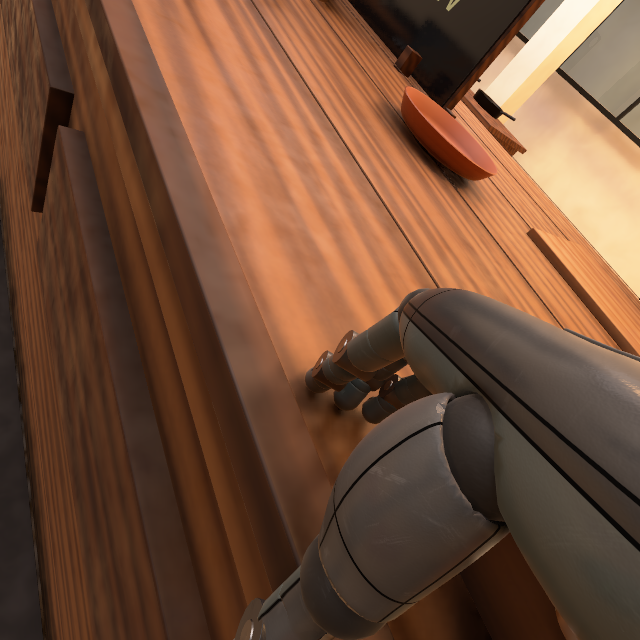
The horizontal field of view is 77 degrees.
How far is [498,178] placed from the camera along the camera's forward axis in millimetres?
1048

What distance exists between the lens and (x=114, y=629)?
0.32 m

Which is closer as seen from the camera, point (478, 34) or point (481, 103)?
point (478, 34)

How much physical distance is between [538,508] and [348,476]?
0.143 ft

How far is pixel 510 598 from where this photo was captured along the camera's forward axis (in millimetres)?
157

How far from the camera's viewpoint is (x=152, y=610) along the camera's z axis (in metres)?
0.26

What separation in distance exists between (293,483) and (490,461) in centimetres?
10.6

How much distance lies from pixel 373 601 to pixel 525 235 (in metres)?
0.88

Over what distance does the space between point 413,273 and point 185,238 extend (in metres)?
0.27

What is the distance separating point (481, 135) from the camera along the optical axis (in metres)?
1.35

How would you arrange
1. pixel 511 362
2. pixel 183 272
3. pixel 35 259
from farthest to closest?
pixel 35 259, pixel 183 272, pixel 511 362

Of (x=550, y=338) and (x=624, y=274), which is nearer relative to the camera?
(x=550, y=338)

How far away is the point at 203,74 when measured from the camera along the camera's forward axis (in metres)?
0.41

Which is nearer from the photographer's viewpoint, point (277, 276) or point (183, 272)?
point (183, 272)

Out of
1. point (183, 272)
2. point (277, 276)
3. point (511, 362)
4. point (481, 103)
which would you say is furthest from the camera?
point (481, 103)

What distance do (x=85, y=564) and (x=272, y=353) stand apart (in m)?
0.35

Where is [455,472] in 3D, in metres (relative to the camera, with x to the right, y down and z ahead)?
(0.027, 0.031, 0.081)

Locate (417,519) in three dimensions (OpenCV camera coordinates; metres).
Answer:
(0.020, 0.041, 0.082)

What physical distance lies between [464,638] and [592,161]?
534.7 cm

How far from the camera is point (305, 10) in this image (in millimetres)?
893

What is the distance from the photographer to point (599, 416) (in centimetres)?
6.3

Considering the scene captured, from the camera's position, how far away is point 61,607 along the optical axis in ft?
1.98

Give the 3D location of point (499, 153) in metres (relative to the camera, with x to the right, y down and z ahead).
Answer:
(0.600, -0.556, 1.342)
